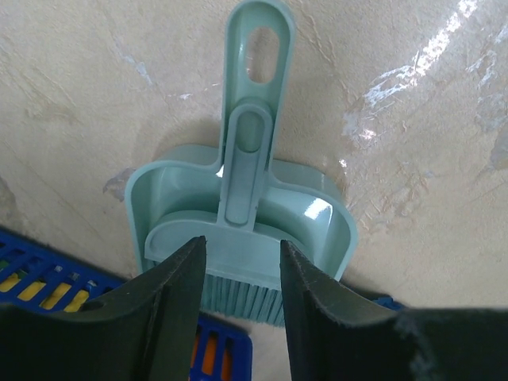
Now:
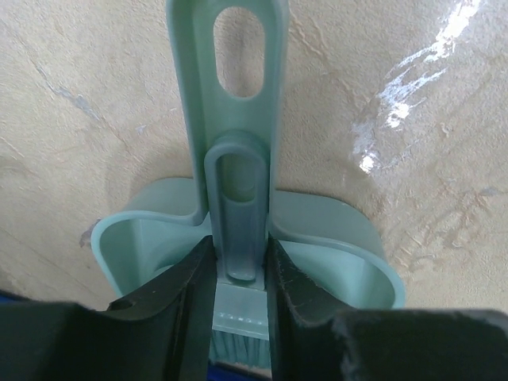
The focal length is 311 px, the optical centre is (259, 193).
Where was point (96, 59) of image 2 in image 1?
[164, 37]
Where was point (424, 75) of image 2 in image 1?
[395, 86]
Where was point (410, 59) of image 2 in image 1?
[388, 74]
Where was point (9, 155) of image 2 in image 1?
[62, 103]
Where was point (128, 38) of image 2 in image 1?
[193, 26]
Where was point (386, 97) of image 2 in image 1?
[369, 97]
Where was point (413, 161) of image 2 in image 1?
[381, 146]
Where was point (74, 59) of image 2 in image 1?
[145, 34]
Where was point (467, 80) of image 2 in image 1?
[421, 93]
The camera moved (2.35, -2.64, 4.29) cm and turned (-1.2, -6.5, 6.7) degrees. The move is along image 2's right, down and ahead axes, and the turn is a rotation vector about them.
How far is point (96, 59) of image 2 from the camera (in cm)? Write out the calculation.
Match in image 1: (164, 37)
Lens distortion: small
Without the rotation = (164, 37) rotated by (1.2, 6.5, -6.7) degrees = (183, 44)
Parallax in x = 183 − 96 = 87 px
Pixels from centre = 183 − 259 = -76 px
Depth = (focal length × move right − pixels from centre × move ahead) / parallax = (311 × 2.35 − (-76) × 4.29) / 87 = (730.85 − (-326.04)) / 87 = 1056.89 / 87 = 12.1 cm
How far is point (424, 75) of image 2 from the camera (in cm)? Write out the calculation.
Match in image 1: (395, 86)
Lens distortion: small
Without the rotation = (395, 86) rotated by (1.2, 6.5, -6.7) degrees = (426, 54)
Parallax in y = 54 − 75 = -21 px
Pixels from centre = 54 − 193 = -139 px
Depth = (focal length × move down − pixels from centre × move ahead) / parallax = (311 × (-2.64) − (-139) × 4.29) / (-21) = (-821.04 − (-596.31)) / (-21) = -224.73 / (-21) = 10.7 cm
